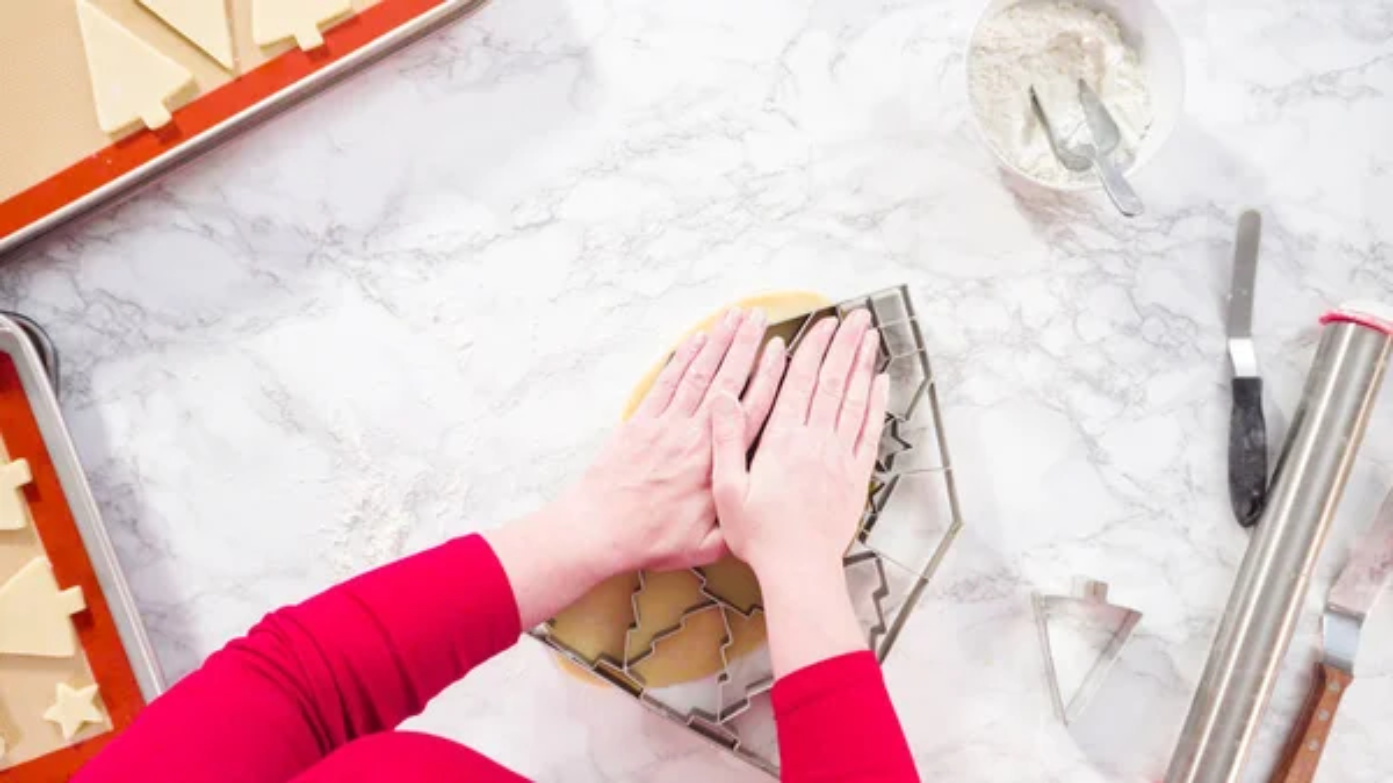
- If you measured the longest edge of the triangular cookie cutter at (1101, 619) and of the round cookie dough at (674, 588), which would be greater?
(a) the round cookie dough
(b) the triangular cookie cutter
- a
- How wide is the large metal cookie cutter at (871, 561), so I know how far to open the claw?
(a) 0.12 m
(b) 0.48 m
(c) 0.24 m
(d) 0.93 m
- c
- how far away is the large metal cookie cutter at (871, 561) from the triangular cookie cutter at (1101, 619)
(a) 0.08 m
(b) 0.15 m
(c) 0.03 m
(d) 0.05 m
- b
- Looking at this photo, what's the depth of the large metal cookie cutter at (871, 561)?
(a) 0.81 m
(b) 1.38 m
- a
- Can you tell how far the round cookie dough at (674, 588) is from the camera?
(a) 0.39 m
(b) 1.13 m
(c) 0.56 m
(d) 0.80 m
- d
